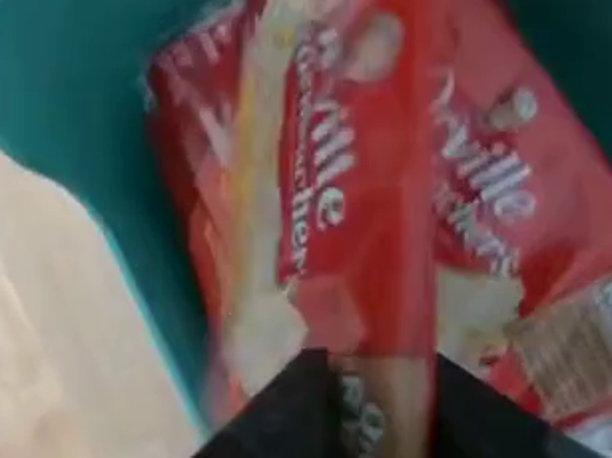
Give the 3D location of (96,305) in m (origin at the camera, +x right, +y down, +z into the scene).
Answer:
(-0.092, 0.034, 0.280)

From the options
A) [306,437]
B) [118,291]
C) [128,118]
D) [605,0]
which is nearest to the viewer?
[306,437]

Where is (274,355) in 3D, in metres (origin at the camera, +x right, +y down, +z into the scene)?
(-0.006, 0.023, 0.116)

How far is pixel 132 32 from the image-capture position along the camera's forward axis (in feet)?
0.686

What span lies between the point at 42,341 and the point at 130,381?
4.5 cm

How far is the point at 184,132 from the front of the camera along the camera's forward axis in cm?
20.8

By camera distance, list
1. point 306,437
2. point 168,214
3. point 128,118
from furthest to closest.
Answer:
point 168,214 → point 128,118 → point 306,437

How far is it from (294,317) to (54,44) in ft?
0.415

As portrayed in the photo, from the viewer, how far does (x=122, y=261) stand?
20.3cm

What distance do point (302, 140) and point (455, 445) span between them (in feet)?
0.179

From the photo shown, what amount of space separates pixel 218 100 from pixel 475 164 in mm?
82

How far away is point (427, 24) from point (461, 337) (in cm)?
9.7

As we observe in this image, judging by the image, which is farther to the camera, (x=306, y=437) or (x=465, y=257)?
(x=465, y=257)

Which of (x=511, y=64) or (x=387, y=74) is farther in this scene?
(x=511, y=64)

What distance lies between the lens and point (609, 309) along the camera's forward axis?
0.536 ft

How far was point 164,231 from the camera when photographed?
0.810ft

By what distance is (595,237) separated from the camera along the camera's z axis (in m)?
0.167

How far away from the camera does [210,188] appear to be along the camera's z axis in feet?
0.659

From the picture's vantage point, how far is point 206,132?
0.204 m

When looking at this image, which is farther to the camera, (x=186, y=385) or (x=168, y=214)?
(x=168, y=214)

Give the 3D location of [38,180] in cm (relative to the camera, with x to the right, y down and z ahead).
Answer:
(-12.1, -2.2, 29.2)

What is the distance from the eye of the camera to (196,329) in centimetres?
22.6

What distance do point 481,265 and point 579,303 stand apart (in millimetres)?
26
